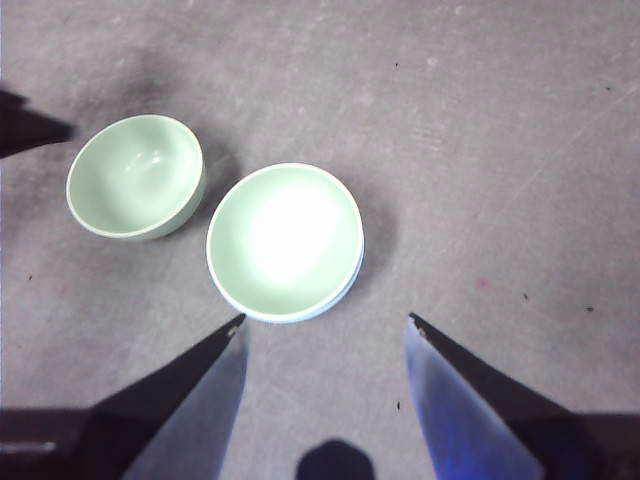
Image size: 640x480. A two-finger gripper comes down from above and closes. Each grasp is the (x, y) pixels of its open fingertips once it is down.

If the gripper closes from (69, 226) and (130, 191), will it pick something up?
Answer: Yes

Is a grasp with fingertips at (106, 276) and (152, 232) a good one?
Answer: No

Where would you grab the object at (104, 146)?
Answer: [[166, 167], [203, 135]]

